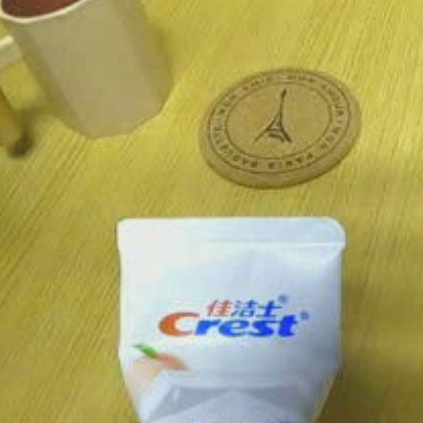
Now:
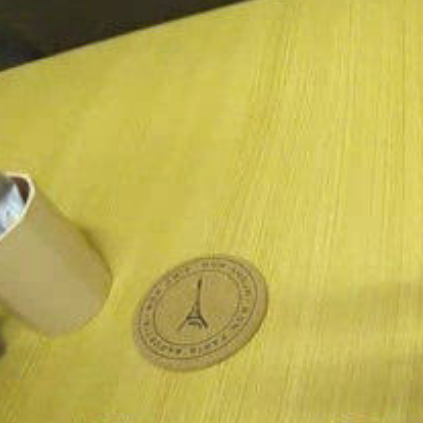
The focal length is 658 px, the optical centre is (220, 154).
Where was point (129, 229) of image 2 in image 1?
[199, 33]
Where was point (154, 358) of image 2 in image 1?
[222, 168]
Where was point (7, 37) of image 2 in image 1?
out of view
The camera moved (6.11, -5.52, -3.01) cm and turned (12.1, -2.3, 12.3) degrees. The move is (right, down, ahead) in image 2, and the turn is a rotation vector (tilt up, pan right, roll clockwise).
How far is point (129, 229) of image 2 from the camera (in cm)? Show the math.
In image 1: (199, 33)
Lens distortion: too large to triangulate
Depth: about 47.2 cm
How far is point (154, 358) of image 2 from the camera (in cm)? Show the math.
In image 1: (222, 168)
Lens distortion: too large to triangulate
Depth: about 36.2 cm
